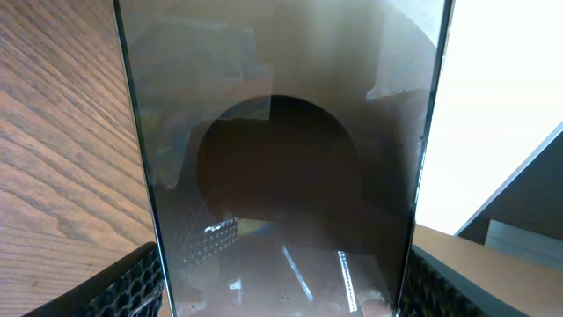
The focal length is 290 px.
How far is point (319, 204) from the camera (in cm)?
8.3
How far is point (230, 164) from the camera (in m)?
0.080
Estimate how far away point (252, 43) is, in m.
0.070
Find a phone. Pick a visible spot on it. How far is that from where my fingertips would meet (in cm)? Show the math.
Where the fingertips would meet: pixel (281, 260), depth ≈ 9.5 cm
Phone: pixel (282, 86), depth ≈ 7.3 cm
Ahead = object depth - fingertip depth = 7.3 - 9.5 = -2.2 cm
Right of the fingertips ≈ 0.1 cm
Down from the fingertips ≈ -5.2 cm
Straight-line distance = √(ahead² + right² + down²) = √((-2.2)² + 0.1² + (-5.2)²) = 5.6 cm
